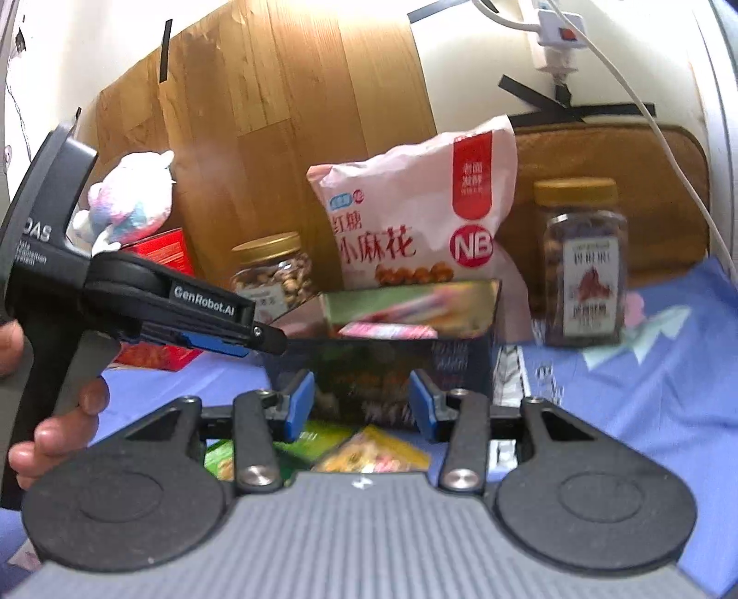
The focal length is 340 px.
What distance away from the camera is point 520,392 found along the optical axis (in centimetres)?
26.2

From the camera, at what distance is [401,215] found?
0.342 metres

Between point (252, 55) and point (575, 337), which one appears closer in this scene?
point (575, 337)

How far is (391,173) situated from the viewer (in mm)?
338

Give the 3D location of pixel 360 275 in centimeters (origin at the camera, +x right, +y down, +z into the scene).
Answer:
(-0.1, -2.4, 38.5)

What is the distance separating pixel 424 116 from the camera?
368mm

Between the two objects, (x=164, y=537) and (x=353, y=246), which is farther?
(x=353, y=246)

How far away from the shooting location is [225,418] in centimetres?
8.4

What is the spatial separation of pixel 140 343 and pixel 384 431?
417mm

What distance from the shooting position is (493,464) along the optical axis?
7.76 inches

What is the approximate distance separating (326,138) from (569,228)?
12.05 inches

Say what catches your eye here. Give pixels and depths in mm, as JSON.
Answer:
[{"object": "plush toy", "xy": [132, 203], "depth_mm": 386}]

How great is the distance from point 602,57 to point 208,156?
0.526 meters

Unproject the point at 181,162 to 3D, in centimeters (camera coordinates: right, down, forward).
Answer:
(-29.6, -22.0, 47.5)

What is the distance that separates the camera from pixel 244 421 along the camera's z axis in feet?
0.250

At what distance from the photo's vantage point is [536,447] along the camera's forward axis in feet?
0.209

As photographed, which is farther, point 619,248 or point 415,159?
point 415,159

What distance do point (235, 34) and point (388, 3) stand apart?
224mm
